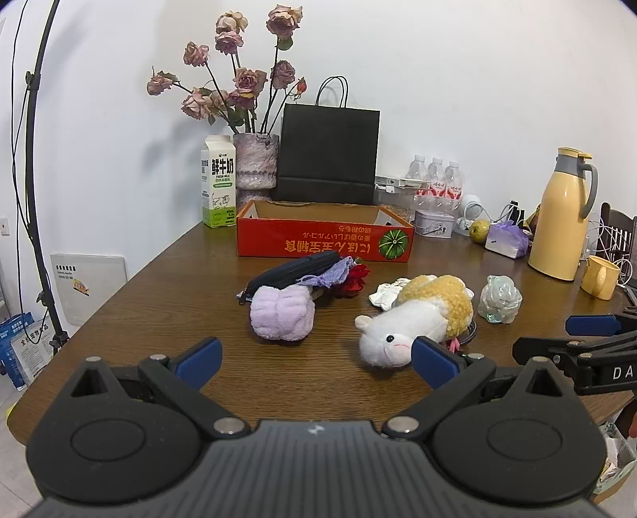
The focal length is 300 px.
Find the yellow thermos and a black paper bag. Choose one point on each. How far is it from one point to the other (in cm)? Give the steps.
Yellow thermos: pixel (559, 217), depth ≈ 51.0 cm
Black paper bag: pixel (329, 154), depth ≈ 73.5 cm
Gap in the image plane ≈ 55.8 cm
Depth gap = 73.5 − 51.0 = 22.5 cm
Distance = √(gap in the image plane² + depth gap²) = √(55.8² + 22.5²) = 60.2 cm
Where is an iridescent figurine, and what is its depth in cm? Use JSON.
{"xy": [500, 299], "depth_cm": 33.5}
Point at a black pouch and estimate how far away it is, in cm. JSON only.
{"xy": [295, 269], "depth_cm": 36.0}
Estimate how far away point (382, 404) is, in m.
0.223
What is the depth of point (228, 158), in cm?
68.4
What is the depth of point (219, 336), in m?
0.300
